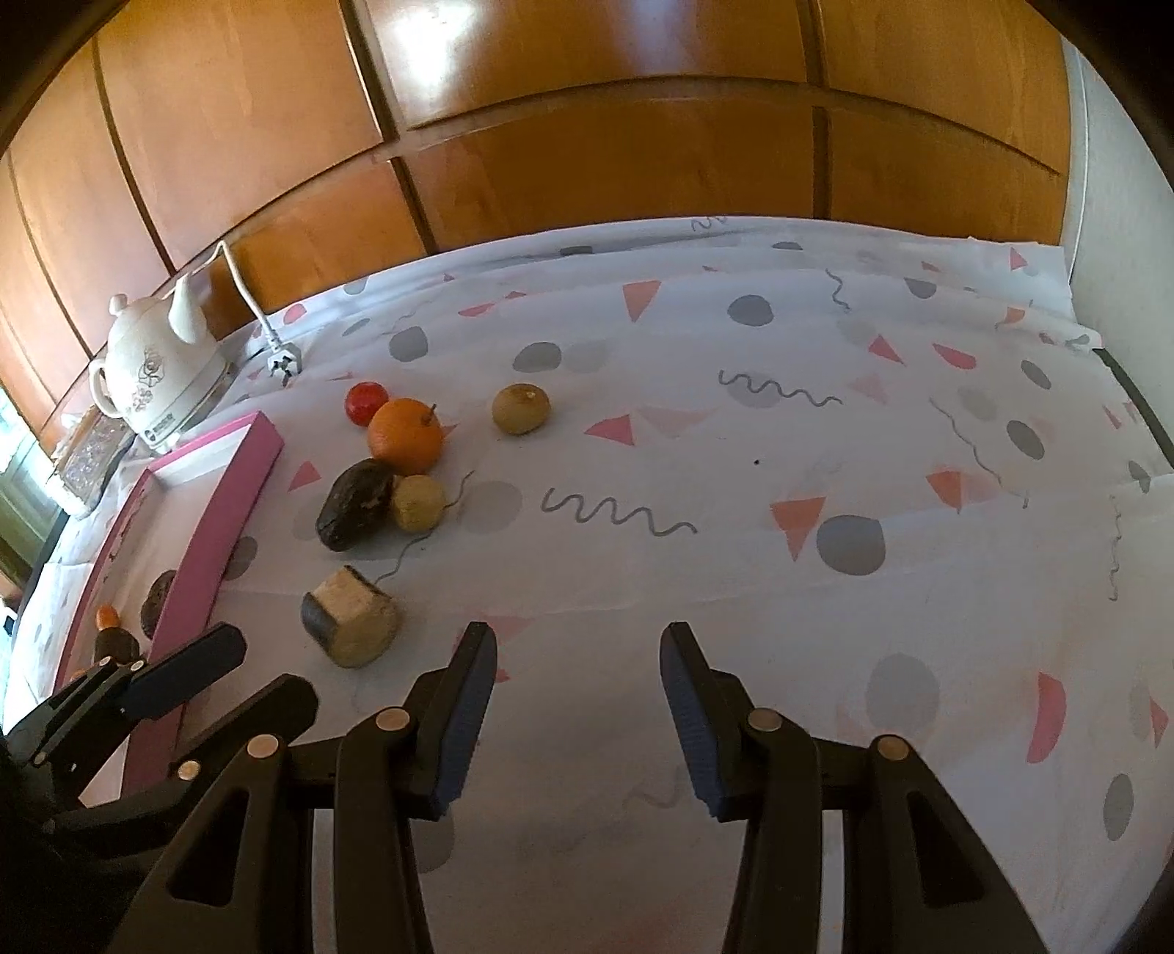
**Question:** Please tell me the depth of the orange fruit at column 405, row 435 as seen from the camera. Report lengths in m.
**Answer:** 0.202 m

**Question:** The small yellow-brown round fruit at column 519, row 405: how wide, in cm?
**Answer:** 2.9 cm

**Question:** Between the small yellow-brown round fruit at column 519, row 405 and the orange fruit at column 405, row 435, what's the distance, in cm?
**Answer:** 5.7 cm

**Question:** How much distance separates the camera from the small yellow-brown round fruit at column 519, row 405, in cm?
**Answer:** 21.5 cm

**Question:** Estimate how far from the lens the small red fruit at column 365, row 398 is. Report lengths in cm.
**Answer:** 24.5 cm

